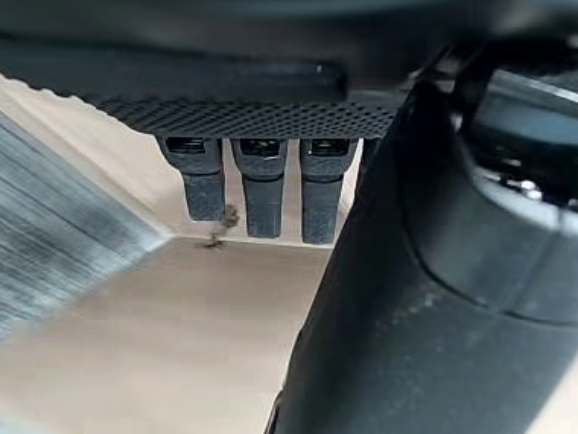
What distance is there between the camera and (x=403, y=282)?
5.8cm

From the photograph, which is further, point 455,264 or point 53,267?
point 53,267

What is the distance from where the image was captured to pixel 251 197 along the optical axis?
0.544 ft

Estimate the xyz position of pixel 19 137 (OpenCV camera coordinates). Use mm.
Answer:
(-375, -110, 652)

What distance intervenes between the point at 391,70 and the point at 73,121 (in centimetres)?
65.2

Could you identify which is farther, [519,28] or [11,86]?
[11,86]

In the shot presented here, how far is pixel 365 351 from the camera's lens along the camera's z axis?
0.06 m

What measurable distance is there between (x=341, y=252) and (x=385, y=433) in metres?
0.03

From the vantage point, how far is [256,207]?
0.17 metres

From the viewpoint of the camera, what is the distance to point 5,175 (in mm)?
647

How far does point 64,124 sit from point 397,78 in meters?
0.66

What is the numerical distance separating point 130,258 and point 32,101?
0.32 m

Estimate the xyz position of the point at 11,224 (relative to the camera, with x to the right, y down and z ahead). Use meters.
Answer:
(-0.390, 0.011, 0.660)

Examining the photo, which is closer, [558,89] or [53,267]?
[558,89]

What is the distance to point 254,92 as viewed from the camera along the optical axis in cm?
6.5

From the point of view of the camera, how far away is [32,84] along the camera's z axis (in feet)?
0.21

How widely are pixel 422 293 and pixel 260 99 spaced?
1.39 inches

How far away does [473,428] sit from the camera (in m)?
0.06

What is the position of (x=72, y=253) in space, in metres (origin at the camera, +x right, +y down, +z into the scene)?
(-0.343, 0.058, 0.740)

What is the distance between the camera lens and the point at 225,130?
0.321 feet
